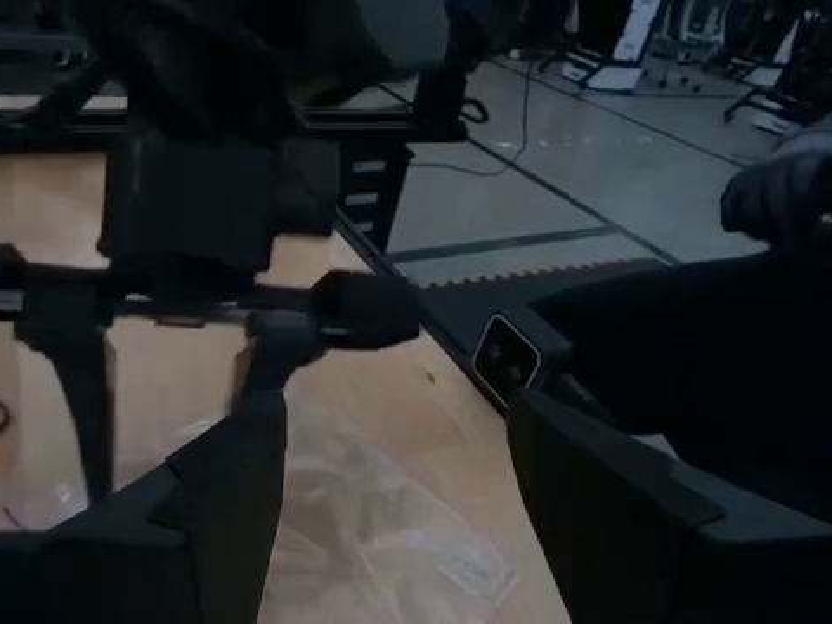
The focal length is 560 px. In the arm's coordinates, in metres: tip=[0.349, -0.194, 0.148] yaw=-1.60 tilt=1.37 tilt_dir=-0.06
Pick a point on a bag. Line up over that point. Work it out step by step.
Bag: pixel (368, 519)
Going straight down, the gripper lands: below the image
Gap right in the image ≈ 0.016 m
Gap up in the image ≈ 0.089 m
Image right, in the arm's axes = (cos(yaw), sin(yaw)) = (cos(-1.60), sin(-1.60)) = (-0.029, -1.000)
Image up, in the arm's axes = (-sin(yaw), cos(yaw)) = (1.000, -0.029)
Move = gap right * image right + gap up * image up = 0.016 * (-0.029, -1.000) + 0.089 * (1.000, -0.029) = (0.089, -0.019) m
New position = tip + move = (0.349, -0.194) + (0.089, -0.019) = (0.438, -0.213) m
Distance to move = sqrt(0.089^2 + (-0.019)^2) = 0.091 m
Lined up to begin with (within 0.02 m)? 0.091 >= 0.02, so no
